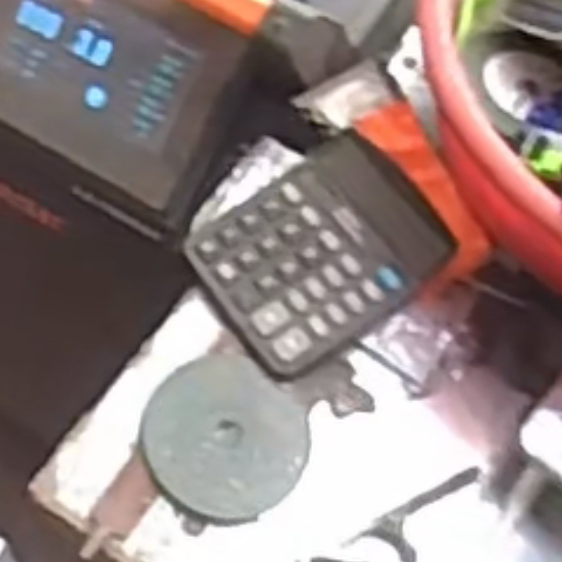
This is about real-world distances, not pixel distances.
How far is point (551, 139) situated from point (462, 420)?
187mm

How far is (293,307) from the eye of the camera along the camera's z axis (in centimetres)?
89.0

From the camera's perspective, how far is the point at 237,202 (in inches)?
37.04

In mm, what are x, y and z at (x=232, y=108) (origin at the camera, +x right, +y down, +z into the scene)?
(-34, -124, 985)

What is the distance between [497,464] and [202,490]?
189 millimetres

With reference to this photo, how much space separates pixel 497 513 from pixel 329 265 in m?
0.183

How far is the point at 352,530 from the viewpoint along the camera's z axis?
0.853 meters

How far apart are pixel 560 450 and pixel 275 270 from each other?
205 mm

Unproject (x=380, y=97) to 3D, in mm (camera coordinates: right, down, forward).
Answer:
(70, -129, 966)

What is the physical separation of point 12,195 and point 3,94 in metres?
0.111

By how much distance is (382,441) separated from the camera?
88.9 centimetres

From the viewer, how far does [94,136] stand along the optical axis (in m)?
1.026

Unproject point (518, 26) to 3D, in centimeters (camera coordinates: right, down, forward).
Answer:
(15.9, -17.1, 93.1)

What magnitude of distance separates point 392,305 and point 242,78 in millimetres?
202

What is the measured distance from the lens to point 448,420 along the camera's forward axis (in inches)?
35.72

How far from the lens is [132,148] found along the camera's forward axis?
3.341 feet

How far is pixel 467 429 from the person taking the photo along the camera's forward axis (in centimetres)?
90.5

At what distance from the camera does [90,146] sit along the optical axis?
1026 millimetres
